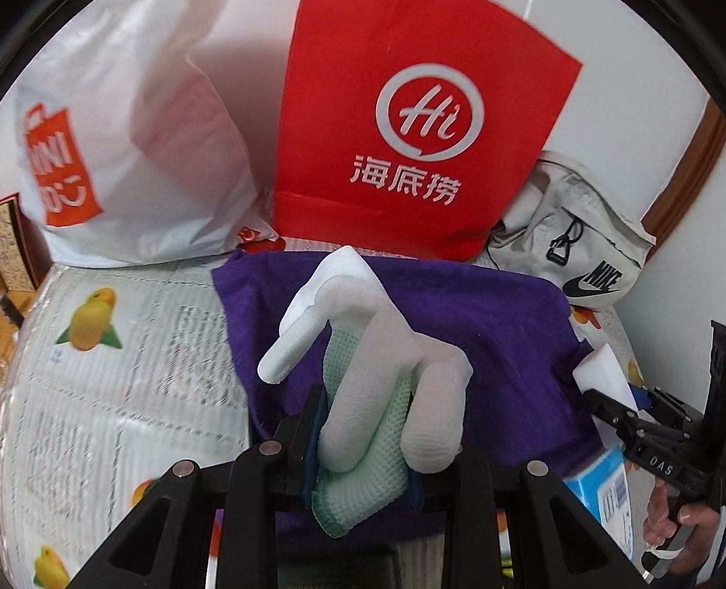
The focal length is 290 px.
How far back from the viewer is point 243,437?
6.30 inches

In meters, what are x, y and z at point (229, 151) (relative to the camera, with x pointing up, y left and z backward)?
(0.118, 0.106, -0.197)

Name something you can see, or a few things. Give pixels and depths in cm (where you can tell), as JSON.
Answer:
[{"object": "purple towel", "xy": [482, 331], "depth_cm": 26.6}, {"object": "pale green mesh cloth", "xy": [378, 459]}, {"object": "white glove", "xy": [364, 350], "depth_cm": 10.5}]

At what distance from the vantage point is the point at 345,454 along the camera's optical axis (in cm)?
8.3

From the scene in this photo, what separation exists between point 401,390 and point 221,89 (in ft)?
1.073

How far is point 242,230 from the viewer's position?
0.836ft

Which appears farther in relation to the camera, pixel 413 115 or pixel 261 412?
pixel 413 115

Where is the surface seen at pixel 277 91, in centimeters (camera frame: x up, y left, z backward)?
(21.4, 8.6, -23.8)

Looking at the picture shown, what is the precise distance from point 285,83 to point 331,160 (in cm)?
7.9

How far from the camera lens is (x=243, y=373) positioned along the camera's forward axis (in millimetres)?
155

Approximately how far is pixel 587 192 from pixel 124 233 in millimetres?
454

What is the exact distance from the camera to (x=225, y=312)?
0.184 meters

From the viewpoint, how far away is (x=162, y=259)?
20.2 cm

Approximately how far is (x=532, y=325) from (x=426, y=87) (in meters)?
0.268

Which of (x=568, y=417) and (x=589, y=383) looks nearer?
(x=589, y=383)

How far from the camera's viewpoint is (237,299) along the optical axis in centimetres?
18.7

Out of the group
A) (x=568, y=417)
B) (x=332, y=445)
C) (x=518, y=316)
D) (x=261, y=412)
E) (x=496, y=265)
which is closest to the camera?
(x=332, y=445)

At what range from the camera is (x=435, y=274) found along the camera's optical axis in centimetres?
26.3
